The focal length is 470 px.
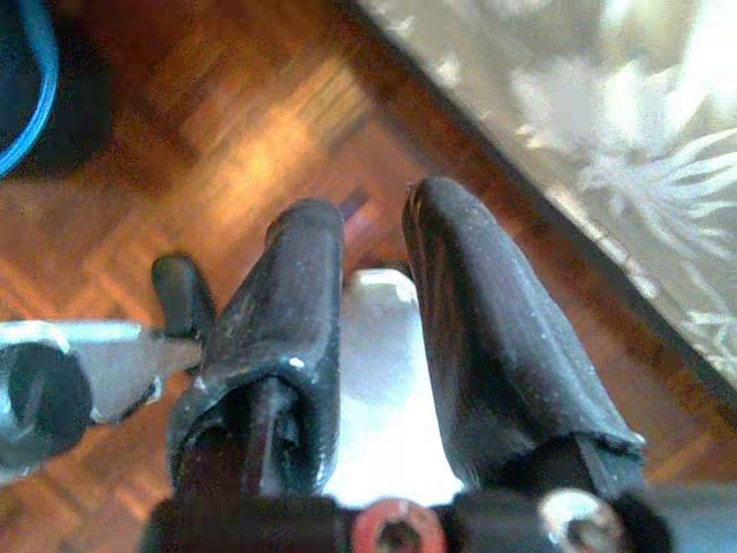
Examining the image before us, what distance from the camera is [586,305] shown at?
0.673m

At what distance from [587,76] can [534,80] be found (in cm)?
5.5

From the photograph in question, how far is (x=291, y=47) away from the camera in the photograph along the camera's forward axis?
2.121ft

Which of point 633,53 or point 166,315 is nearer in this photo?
point 633,53

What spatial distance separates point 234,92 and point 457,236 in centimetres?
66.3

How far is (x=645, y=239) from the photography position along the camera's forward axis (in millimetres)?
418

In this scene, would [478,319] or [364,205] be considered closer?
[478,319]

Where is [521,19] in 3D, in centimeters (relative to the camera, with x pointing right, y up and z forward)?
(11.0, 17.7, 31.6)

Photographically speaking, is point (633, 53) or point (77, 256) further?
point (77, 256)

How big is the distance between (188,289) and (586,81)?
53.8cm

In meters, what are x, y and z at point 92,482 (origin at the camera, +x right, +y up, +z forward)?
(-0.422, -0.327, 0.713)

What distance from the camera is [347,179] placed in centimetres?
67.2

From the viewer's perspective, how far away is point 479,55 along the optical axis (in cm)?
39.0

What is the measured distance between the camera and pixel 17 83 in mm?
443

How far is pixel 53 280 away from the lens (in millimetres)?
670

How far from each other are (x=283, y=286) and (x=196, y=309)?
618 millimetres

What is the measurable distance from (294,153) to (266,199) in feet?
0.257

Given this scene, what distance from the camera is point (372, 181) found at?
674 mm

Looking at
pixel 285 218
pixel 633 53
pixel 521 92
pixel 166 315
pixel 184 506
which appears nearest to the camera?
pixel 184 506

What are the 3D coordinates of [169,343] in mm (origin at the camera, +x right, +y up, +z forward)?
(-220, -81, 522)

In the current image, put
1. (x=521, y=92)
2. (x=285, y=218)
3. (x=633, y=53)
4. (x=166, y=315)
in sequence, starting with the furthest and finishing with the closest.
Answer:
1. (x=166, y=315)
2. (x=521, y=92)
3. (x=633, y=53)
4. (x=285, y=218)

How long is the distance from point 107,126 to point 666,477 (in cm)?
98.6

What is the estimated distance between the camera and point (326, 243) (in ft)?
0.235
